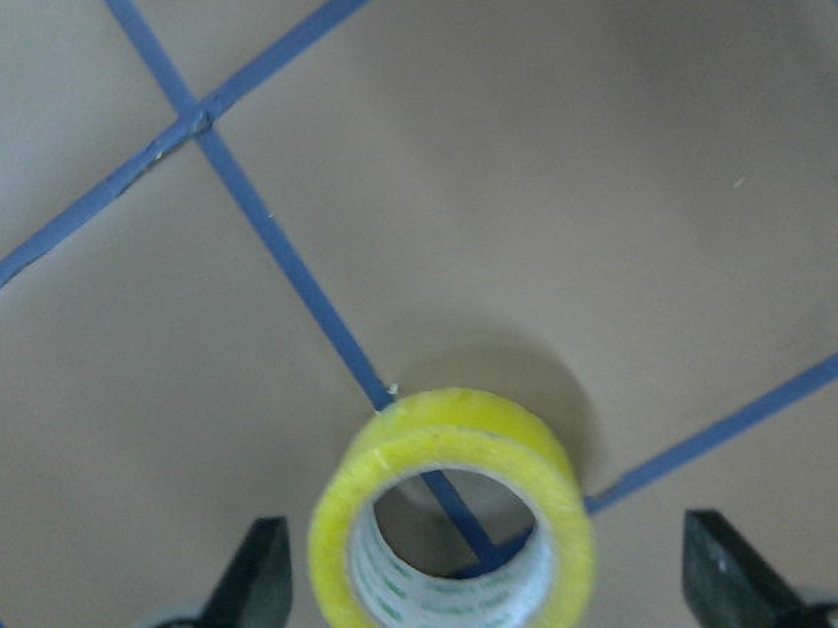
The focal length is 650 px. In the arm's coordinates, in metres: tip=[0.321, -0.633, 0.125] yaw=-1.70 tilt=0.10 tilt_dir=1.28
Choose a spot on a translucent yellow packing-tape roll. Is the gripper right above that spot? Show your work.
Translucent yellow packing-tape roll: pixel (457, 429)
Going straight down, the gripper lands at: (488, 422)
Gap right in the image: about -0.011 m
Gap up in the image: about 0.000 m
Image right, in the arm's axes = (cos(yaw), sin(yaw)) = (cos(-1.70), sin(-1.70)) = (-0.129, -0.992)
Image up, in the arm's axes = (-sin(yaw), cos(yaw)) = (0.992, -0.129)
Move = gap right * image right + gap up * image up = -0.011 * (-0.129, -0.992) + 0.000 * (0.992, -0.129) = (0.001, 0.011) m
Goal = tip + move = (0.321, -0.633) + (0.001, 0.011) = (0.322, -0.622) m
Distance to move = sqrt(0.001^2 + 0.011^2) = 0.011 m
Lined up (within 0.02 m)? 0.011 < 0.02, so yes
